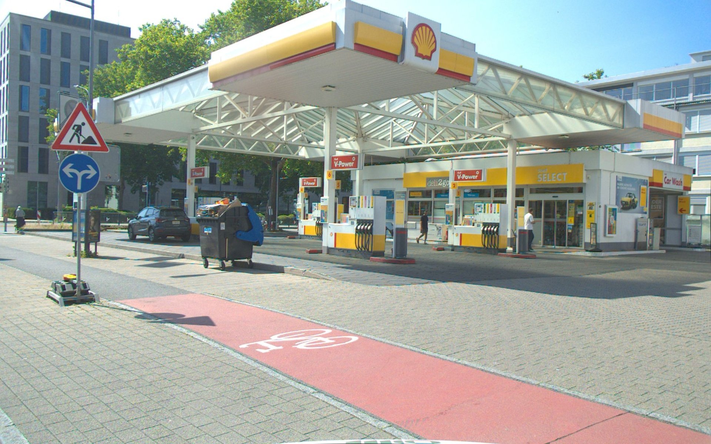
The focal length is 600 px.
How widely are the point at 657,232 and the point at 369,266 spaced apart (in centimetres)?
2405

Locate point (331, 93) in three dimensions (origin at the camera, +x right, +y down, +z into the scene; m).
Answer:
(-0.94, -3.73, 18.78)

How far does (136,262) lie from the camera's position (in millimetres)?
16034

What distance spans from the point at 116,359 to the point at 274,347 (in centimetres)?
161

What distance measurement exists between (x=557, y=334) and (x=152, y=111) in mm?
24603

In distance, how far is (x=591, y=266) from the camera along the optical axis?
62.8 ft

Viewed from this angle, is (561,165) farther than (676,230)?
No

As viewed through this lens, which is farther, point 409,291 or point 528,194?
point 528,194

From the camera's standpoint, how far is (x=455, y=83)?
1691 cm

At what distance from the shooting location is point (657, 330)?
23.9 feet

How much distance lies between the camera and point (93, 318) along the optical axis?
8.40 meters

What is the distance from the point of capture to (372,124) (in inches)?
1360

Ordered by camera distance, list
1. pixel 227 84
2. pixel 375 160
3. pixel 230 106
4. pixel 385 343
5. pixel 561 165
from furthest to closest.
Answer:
pixel 375 160, pixel 230 106, pixel 561 165, pixel 227 84, pixel 385 343

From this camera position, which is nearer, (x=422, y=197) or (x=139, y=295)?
(x=139, y=295)

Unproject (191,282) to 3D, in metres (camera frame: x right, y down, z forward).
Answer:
(-3.40, 1.22, 12.00)

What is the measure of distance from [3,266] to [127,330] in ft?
32.7

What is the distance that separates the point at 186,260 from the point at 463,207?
60.5ft

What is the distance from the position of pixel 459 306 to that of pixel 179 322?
13.3 ft

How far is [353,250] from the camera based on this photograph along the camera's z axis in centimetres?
1984

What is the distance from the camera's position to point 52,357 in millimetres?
6276

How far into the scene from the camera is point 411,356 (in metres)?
6.15

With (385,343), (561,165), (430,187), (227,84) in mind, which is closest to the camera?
(385,343)

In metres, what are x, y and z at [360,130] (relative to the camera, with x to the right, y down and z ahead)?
(-0.05, -4.96, 35.22)
